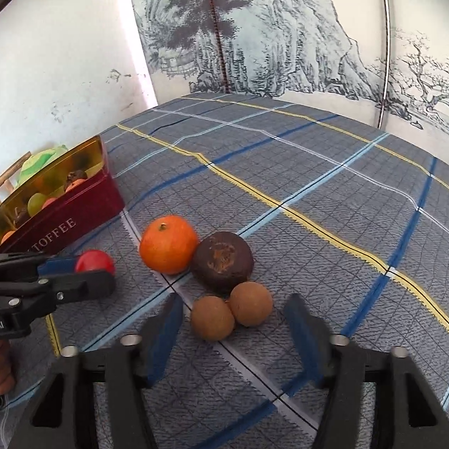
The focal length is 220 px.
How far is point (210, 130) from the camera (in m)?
0.314
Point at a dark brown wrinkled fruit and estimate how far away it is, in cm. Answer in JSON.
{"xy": [223, 262], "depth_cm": 12.5}
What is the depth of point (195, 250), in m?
0.133
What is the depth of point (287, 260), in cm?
14.5
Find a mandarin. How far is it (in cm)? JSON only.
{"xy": [168, 244], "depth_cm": 12.9}
